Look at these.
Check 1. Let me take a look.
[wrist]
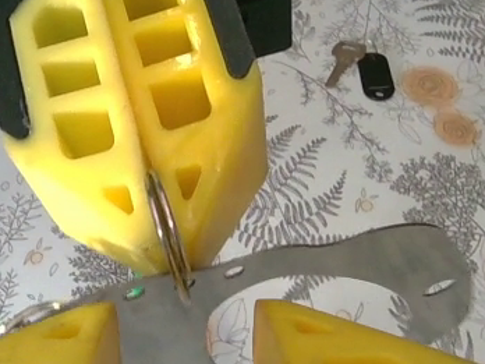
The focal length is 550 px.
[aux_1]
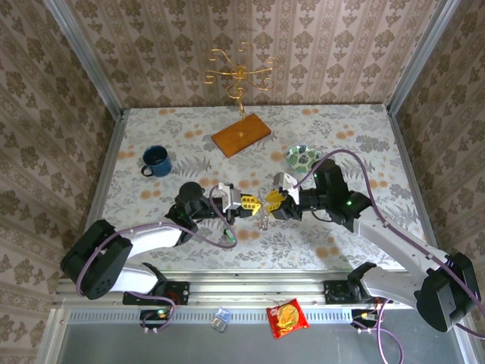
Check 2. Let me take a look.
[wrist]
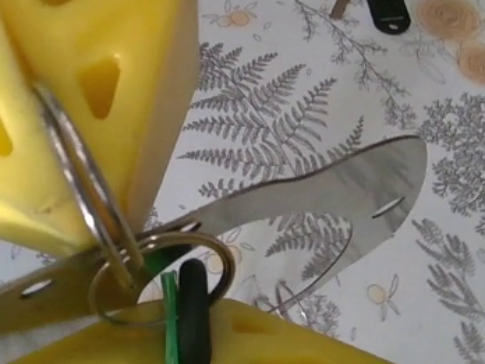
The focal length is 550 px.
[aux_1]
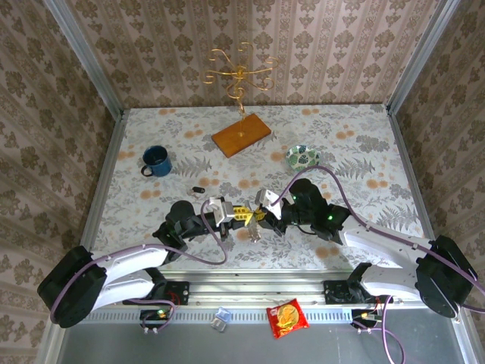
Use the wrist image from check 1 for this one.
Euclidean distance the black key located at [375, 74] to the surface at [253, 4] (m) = 0.273
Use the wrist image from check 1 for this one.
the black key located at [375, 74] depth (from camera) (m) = 0.407
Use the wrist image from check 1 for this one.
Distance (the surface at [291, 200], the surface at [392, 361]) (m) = 0.274
